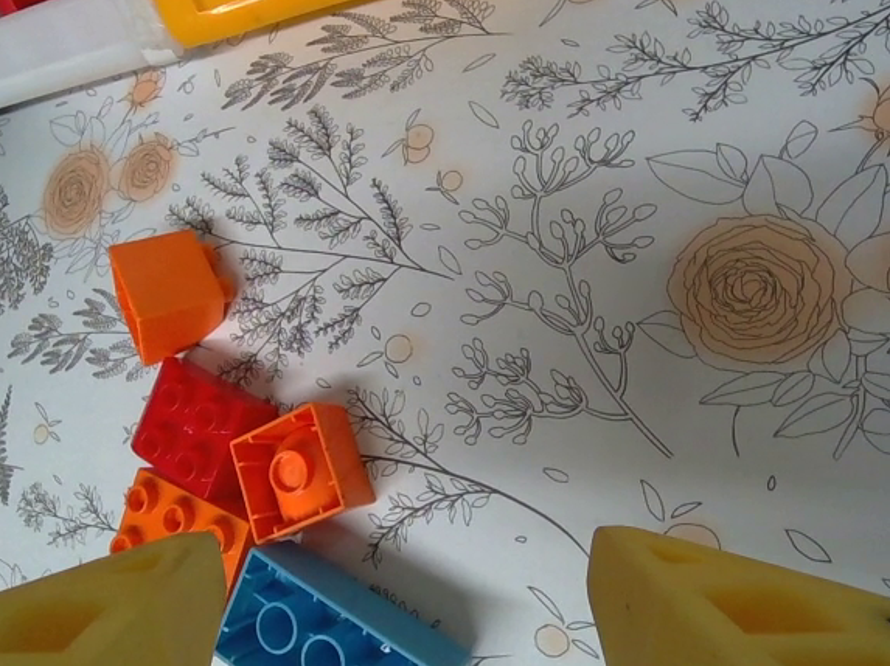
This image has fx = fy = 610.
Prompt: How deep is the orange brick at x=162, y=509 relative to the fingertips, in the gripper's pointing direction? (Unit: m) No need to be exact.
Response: 0.08 m

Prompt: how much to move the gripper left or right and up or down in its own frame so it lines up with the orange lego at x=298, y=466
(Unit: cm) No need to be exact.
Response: left 3 cm and down 4 cm

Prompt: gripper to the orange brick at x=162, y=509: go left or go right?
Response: left

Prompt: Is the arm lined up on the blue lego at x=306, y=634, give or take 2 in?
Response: no

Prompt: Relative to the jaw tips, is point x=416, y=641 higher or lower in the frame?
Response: lower

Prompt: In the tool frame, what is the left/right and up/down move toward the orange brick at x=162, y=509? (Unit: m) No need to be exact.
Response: left 0.07 m and down 0.06 m

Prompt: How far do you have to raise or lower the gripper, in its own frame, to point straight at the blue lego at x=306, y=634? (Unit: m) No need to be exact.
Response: down 0.07 m

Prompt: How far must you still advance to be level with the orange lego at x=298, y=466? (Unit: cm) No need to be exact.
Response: 7 cm

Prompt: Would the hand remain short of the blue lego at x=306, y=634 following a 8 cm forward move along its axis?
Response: no

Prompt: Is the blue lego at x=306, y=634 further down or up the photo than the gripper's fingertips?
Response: down

